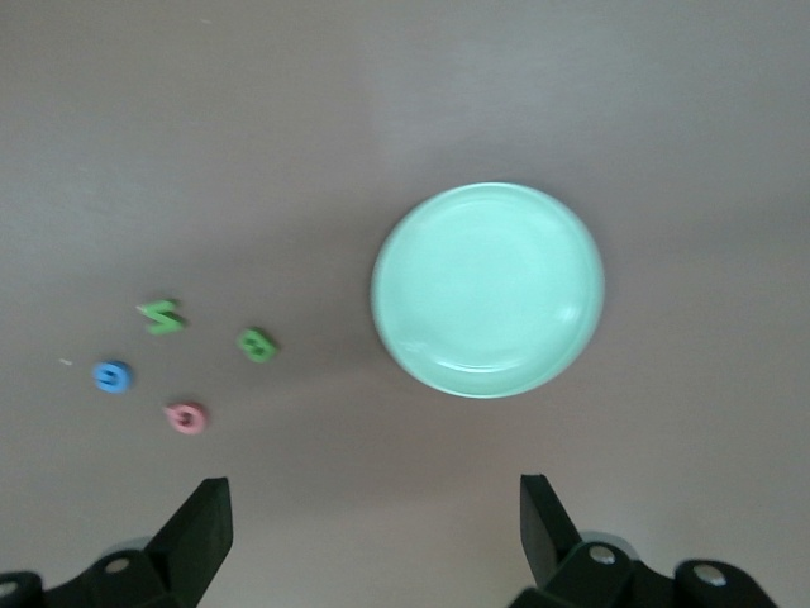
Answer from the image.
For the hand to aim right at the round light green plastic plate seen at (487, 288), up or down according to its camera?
Up
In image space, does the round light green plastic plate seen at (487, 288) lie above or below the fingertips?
Above
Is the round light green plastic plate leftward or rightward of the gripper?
Right
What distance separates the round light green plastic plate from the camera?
453 millimeters
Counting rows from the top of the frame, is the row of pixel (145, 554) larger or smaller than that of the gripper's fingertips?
Larger
